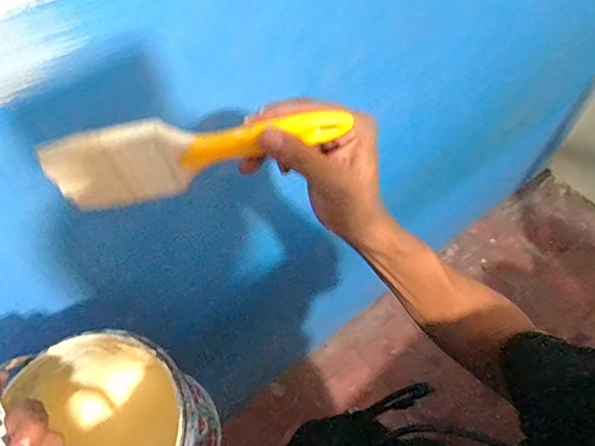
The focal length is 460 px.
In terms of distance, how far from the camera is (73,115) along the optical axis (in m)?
0.385

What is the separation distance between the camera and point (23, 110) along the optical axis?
1.178 feet

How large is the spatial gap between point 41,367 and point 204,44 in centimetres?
34.4

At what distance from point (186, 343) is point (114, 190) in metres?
0.871

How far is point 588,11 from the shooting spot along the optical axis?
1249mm

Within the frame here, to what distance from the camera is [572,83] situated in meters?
1.446

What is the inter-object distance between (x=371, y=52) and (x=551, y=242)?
3.107 feet

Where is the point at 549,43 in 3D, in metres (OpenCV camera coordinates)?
(0.761, -0.542, 1.371)

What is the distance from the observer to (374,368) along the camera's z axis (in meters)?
1.432

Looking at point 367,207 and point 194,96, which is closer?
point 367,207

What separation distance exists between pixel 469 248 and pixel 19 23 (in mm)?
1536

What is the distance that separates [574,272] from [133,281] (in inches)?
58.18

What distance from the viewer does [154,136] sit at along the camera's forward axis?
0.985ft

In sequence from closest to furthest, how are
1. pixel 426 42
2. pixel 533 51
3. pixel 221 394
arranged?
pixel 221 394 < pixel 533 51 < pixel 426 42

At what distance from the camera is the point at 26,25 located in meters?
0.319

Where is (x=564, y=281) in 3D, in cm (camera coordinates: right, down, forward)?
(94.1, 20.6, 160.8)

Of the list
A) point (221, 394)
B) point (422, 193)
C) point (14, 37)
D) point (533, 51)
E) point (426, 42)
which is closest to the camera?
point (14, 37)

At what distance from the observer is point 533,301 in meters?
1.564

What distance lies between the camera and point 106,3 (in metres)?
0.339

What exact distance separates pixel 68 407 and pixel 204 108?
37.8 cm

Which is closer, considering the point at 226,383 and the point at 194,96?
the point at 194,96

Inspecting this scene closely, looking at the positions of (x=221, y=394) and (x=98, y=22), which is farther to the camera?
(x=221, y=394)

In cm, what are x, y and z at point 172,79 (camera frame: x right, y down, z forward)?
(-11.7, -13.4, 42.9)
